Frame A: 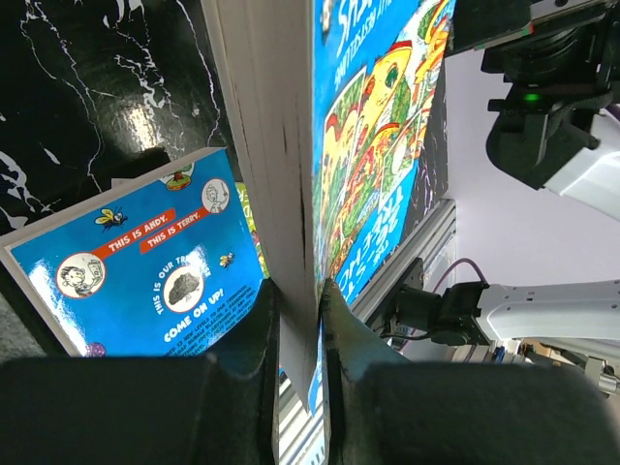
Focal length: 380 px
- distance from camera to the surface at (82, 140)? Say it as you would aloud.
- Twenty-two centimetres.
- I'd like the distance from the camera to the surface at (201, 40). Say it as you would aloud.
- Twenty-seven centimetres.
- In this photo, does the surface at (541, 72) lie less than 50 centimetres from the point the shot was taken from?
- Yes.
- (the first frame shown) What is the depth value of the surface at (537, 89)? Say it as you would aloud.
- Twenty-nine centimetres.
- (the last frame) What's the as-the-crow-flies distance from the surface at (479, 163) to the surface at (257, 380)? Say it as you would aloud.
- Seventy-six centimetres.
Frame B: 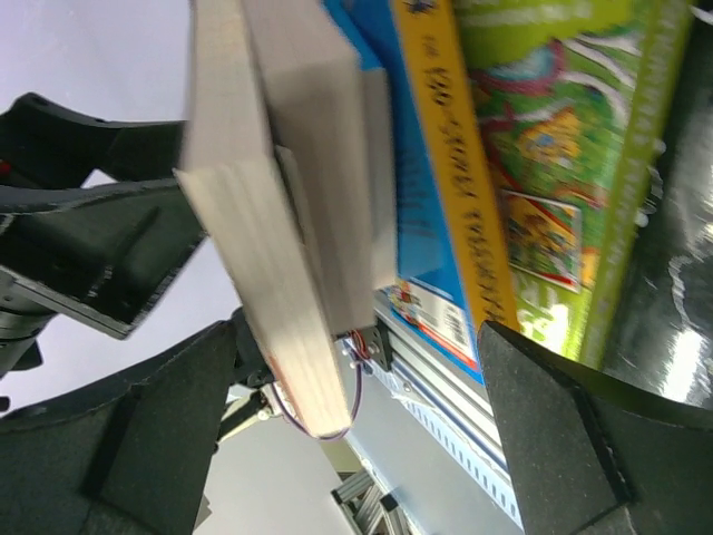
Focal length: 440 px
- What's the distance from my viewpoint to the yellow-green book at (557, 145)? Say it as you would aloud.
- Sixteen centimetres.
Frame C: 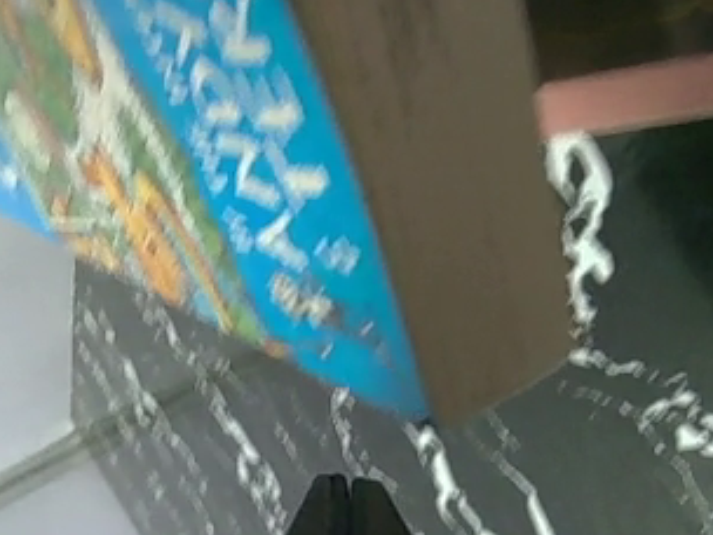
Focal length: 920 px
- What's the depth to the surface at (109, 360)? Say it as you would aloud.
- Sixty-eight centimetres.
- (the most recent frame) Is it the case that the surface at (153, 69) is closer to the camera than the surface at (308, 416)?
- Yes.
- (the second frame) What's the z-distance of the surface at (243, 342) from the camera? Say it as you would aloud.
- Forty-six centimetres.
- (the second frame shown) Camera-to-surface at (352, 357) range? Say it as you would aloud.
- Sixty centimetres.
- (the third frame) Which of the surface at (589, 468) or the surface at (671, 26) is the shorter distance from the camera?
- The surface at (671, 26).
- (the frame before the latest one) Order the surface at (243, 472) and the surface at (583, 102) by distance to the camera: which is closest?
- The surface at (583, 102).
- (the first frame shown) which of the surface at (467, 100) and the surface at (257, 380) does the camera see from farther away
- The surface at (467, 100).
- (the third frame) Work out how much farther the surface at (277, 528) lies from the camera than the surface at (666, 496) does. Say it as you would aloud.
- Twenty-eight centimetres.
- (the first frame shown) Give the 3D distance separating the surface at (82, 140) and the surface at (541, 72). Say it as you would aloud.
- Thirty-two centimetres.
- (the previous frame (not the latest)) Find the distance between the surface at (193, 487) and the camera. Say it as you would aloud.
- Eleven centimetres.
